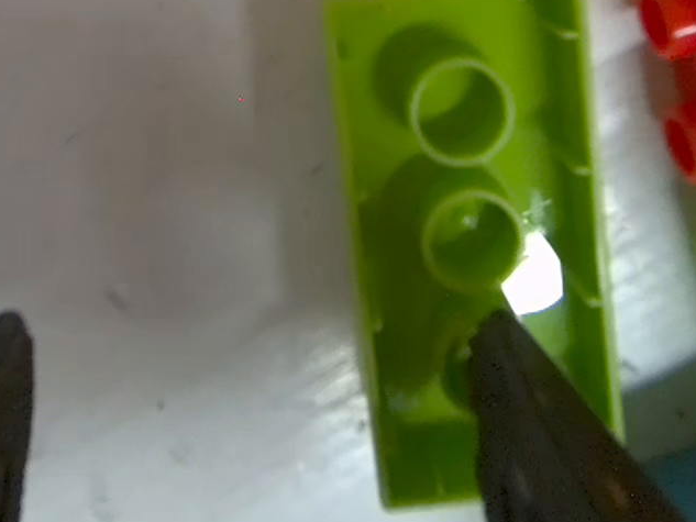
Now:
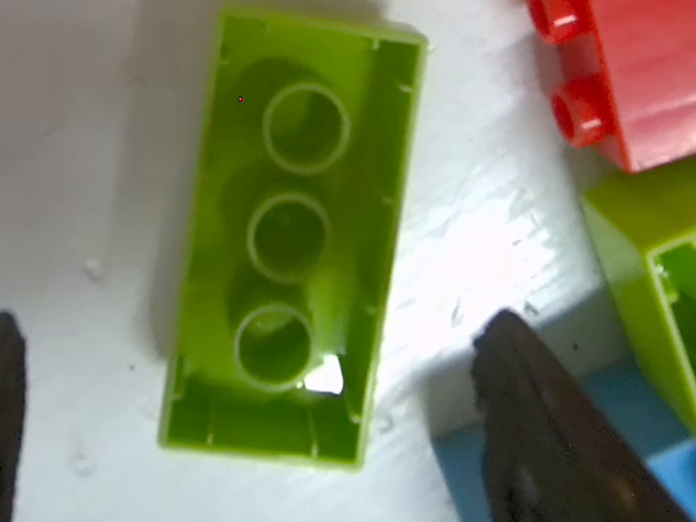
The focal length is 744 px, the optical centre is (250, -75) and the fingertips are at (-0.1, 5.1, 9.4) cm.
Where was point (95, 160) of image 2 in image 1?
[131, 173]
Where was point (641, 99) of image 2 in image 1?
out of view
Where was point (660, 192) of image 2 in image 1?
out of view
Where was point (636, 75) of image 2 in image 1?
out of view
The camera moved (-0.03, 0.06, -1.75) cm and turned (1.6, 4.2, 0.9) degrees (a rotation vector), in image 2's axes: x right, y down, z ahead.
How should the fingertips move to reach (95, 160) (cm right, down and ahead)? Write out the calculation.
Same point in image 1: (131, 173)
Lens distortion: small
Corrected for the turn = (131, 173) rotated by (-1.6, -4.2, -0.9) degrees = (77, 202)
Disparity in y = 202 − 160 = 42 px
Pixels from centre = 202 − (-75) = 277 px
Depth = (focal length × move down − pixels from centre × move ahead) / disparity = (744 × 0.06 − 277 × (-1.75)) / 42 = (44.64 − (-484.75)) / 42 = 529.39 / 42 = 12.6 cm
Right of the camera ≈ -2.6 cm
Down from the camera ≈ 3.7 cm
From the fingertips = (right, down, depth) − fingertips = (-2.6, 3.7, 12.6) − (-0.1, 5.1, 9.4) = (-2.5, -1.4, 3.2) cm
Would the fingertips close on that exact spot? no
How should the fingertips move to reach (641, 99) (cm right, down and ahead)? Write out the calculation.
Same point in image 1: out of view, so can't triangulate
Depth ≈ 11.1 cm
Right of the camera ≈ 5.8 cm
Down from the camera ≈ 2.4 cm
From the fingertips = (right, down, depth) − fingertips = (5.8, 2.4, 11.1) − (-0.1, 5.1, 9.4) = (5.9, -2.7, 1.7) cm
Would the fingertips close on that exact spot? no
